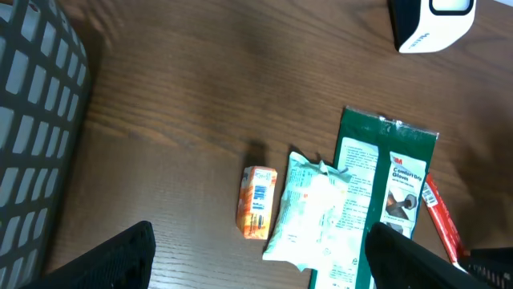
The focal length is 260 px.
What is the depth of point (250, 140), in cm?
33.2
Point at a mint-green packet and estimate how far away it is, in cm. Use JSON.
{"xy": [383, 151], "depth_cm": 35.4}
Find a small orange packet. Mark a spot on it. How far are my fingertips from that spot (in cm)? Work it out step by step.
Where the fingertips would meet: pixel (255, 237), depth ≈ 9.5 cm
Small orange packet: pixel (259, 177), depth ≈ 27.5 cm
Forward = object depth - fingertip depth = 27.5 - 9.5 = 18.0 cm
Right of the fingertips ≈ 0.2 cm
Down from the fingertips ≈ 0.0 cm
Distance = sqrt(forward^2 + right^2 + down^2) = sqrt(18.0^2 + 0.2^2 + 0.0^2) = 18.0 cm
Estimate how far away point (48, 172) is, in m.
0.225
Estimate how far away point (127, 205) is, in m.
0.294
